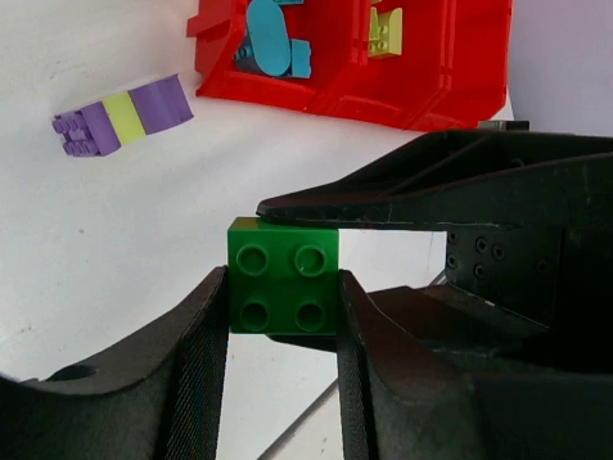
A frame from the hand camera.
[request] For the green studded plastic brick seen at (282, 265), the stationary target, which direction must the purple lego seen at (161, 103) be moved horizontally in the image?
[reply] right
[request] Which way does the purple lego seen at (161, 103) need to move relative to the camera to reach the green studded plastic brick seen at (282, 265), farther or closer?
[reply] closer
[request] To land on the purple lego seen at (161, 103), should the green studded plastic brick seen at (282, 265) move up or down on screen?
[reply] up
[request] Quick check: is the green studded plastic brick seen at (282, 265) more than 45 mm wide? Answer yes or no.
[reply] No
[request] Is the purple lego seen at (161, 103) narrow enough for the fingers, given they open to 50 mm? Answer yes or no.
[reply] Yes
